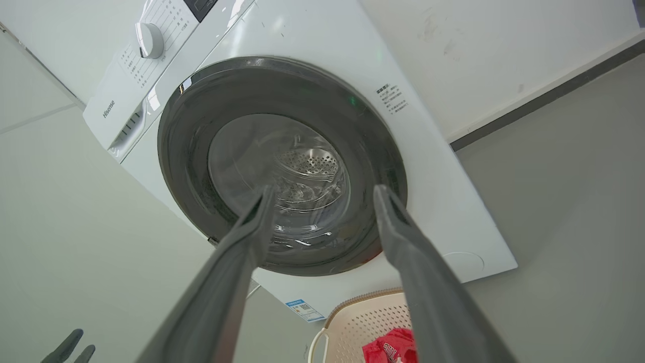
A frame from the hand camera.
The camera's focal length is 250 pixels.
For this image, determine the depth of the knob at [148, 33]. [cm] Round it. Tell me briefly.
Measured from the camera, the knob at [148, 33] is 39 centimeters away.

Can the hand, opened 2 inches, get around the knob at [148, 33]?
Yes.

